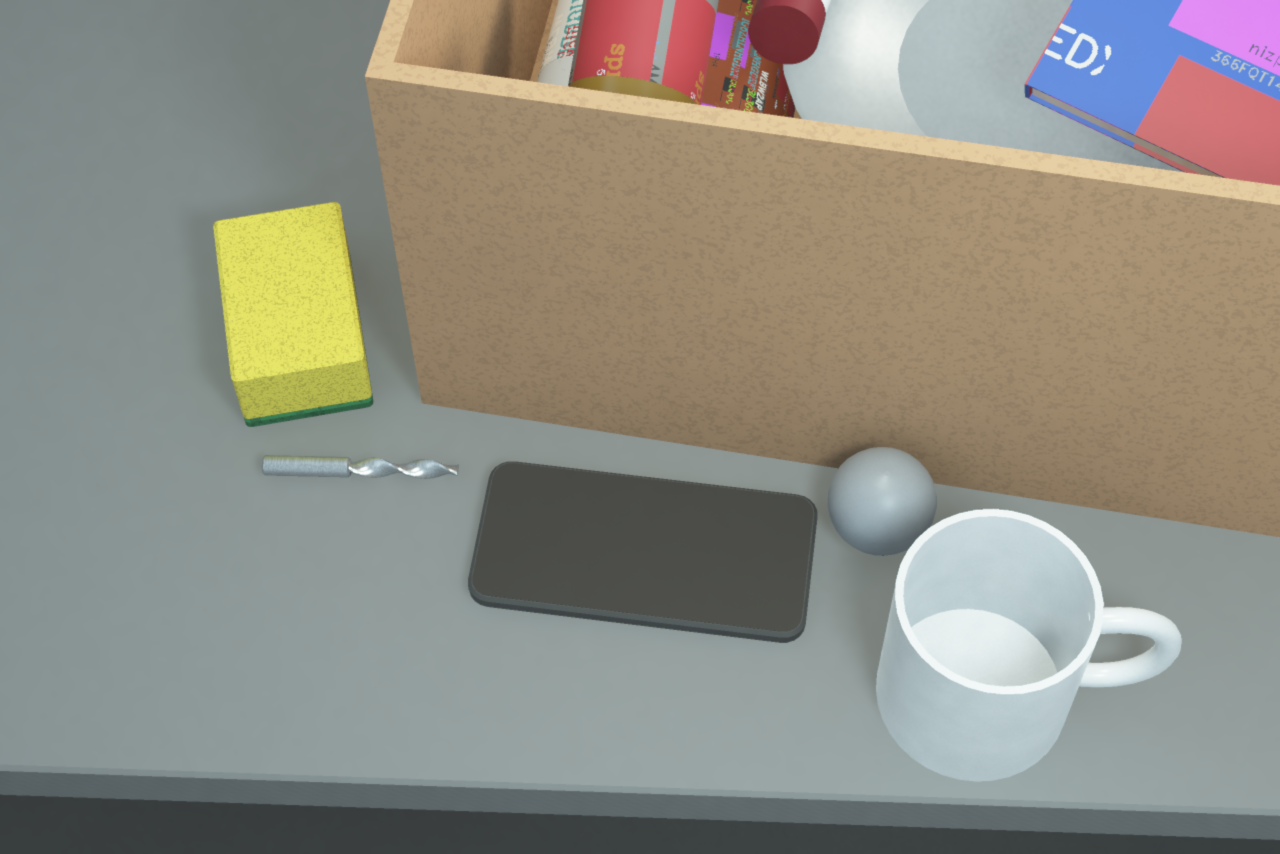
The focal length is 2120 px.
> Tell me if the phone near column 645, row 551 is beyond 0.4 meters from the camera. Return a boolean.
true
> What depth does the camera see the mug near column 1003, row 633 at?
approximately 0.888 meters
> Estimate depth: the ball near column 881, row 501.
approximately 0.877 meters
